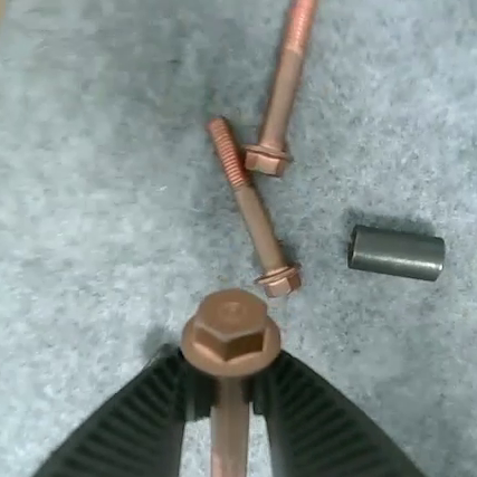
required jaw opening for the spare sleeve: 16 millimeters.
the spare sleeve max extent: 33 millimeters.
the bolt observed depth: 110 millimeters.
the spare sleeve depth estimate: 178 millimeters.
